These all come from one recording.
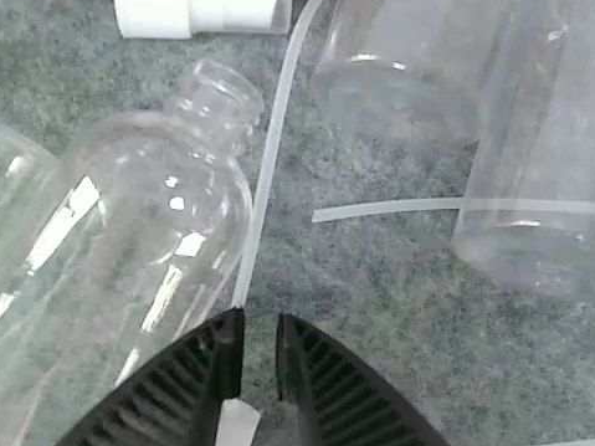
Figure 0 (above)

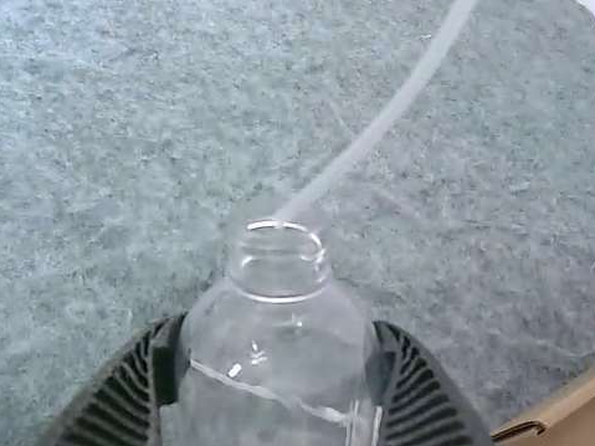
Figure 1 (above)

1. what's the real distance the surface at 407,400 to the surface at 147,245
Roughly 178mm
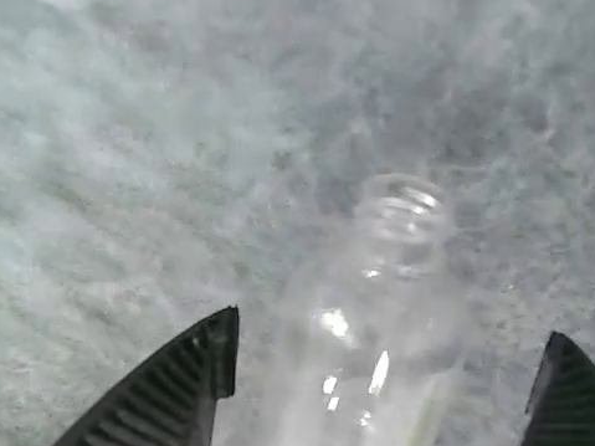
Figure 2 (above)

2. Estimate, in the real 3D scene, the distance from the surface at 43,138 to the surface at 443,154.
Roughly 95mm
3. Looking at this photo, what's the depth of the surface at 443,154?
Roughly 126mm
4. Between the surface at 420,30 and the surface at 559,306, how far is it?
Roughly 77mm
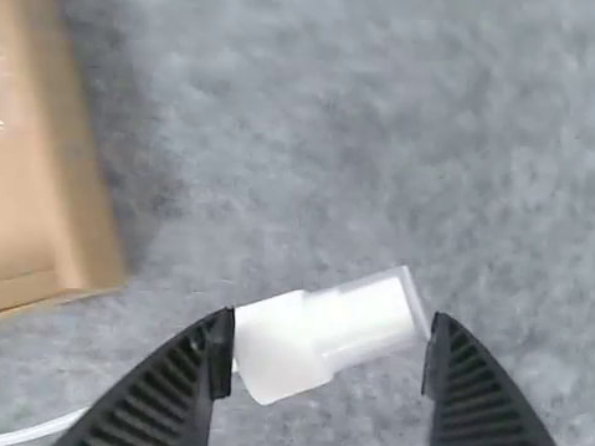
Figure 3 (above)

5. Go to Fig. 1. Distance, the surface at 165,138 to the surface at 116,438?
Roughly 216mm
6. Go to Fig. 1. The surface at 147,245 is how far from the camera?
Roughly 256mm
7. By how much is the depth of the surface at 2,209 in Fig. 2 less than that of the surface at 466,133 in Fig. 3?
70mm
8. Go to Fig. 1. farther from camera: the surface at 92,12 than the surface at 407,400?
Yes
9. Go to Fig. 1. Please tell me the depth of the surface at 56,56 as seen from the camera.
Roughly 310mm
